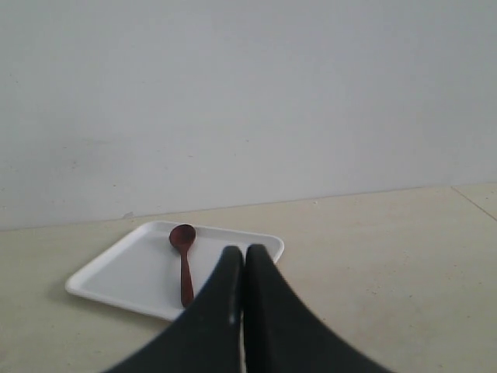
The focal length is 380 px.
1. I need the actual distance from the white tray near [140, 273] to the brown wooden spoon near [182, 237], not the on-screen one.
Approximately 3.4 inches
